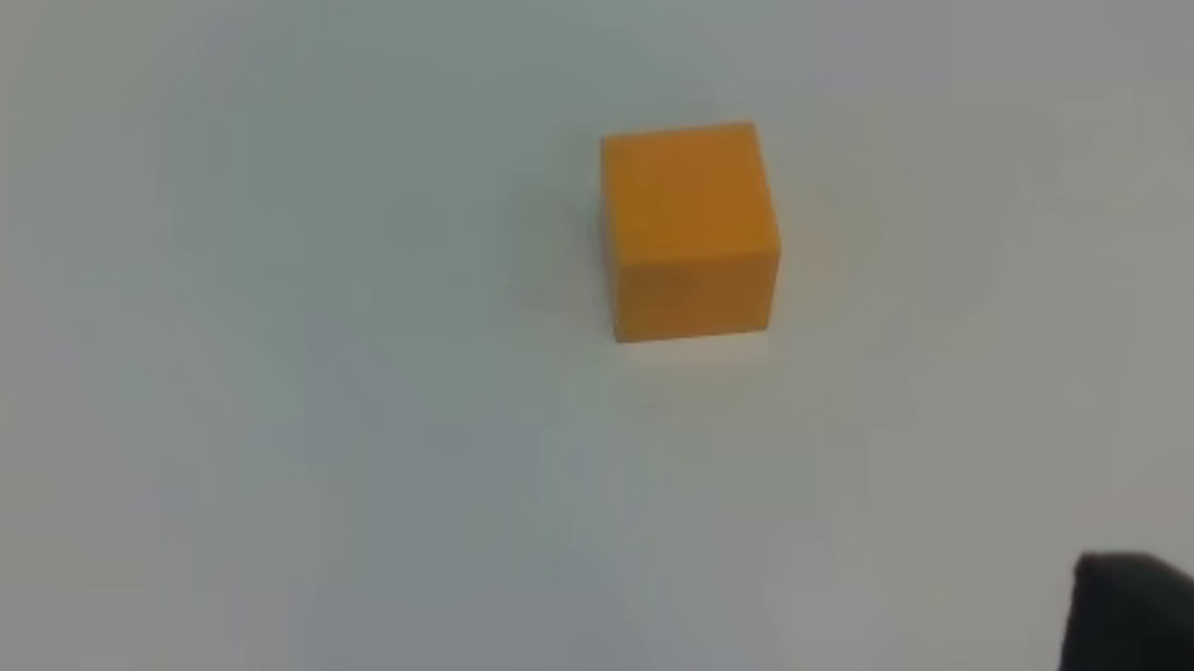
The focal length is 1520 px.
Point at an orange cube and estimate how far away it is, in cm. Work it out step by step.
Position in the image: (689, 229)
Endpoints: (682, 127), (701, 337)
Size in the image = √((701 - 682)² + (337 - 127)²) = 211 px
True size ≈ 5.3 cm
Distance from the camera = focal length × true size / size in the image = 1520 × 5.3 / 211 = 38.2 cm
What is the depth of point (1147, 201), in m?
0.399
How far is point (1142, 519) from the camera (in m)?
0.351
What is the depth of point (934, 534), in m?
0.352
